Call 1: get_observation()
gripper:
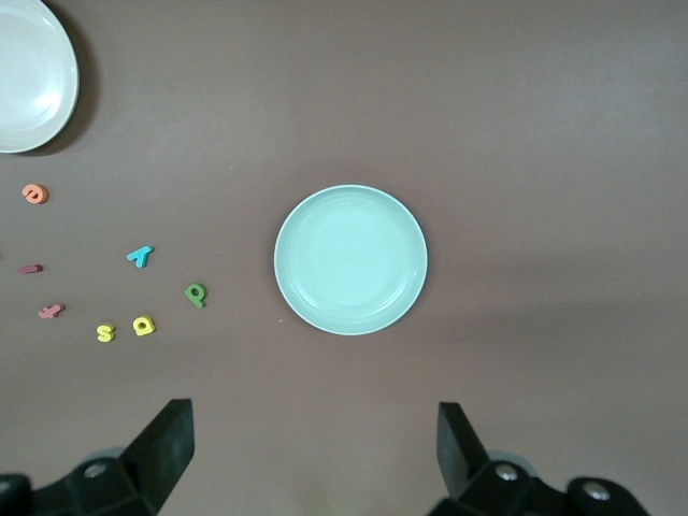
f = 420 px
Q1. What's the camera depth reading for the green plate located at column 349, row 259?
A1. 559 millimeters

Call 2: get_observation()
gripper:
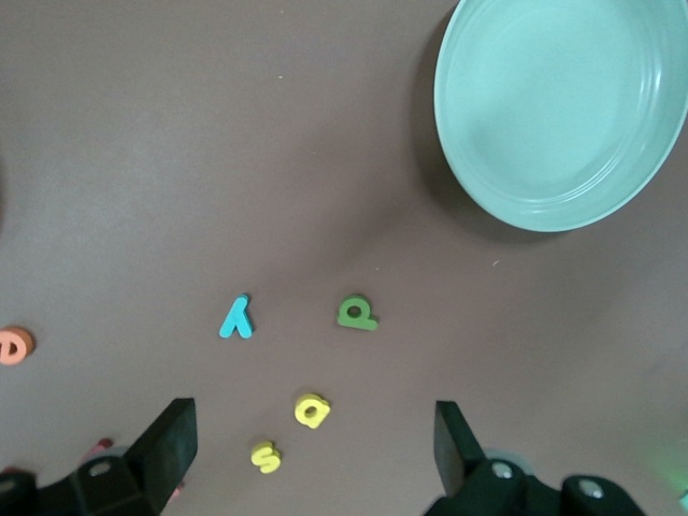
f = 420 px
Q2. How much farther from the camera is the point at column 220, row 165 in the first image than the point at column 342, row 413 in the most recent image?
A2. 189 millimeters

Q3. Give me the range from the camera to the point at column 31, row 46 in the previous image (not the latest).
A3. 512 millimeters

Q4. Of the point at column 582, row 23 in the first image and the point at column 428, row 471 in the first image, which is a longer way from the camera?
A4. the point at column 428, row 471 in the first image

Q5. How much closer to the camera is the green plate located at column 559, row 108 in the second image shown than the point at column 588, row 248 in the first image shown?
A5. 241 millimeters

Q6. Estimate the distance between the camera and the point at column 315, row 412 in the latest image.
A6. 345 millimeters

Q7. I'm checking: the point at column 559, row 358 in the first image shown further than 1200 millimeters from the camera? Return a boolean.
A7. false

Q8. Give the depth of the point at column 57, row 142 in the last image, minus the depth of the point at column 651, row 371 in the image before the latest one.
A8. -313 millimeters

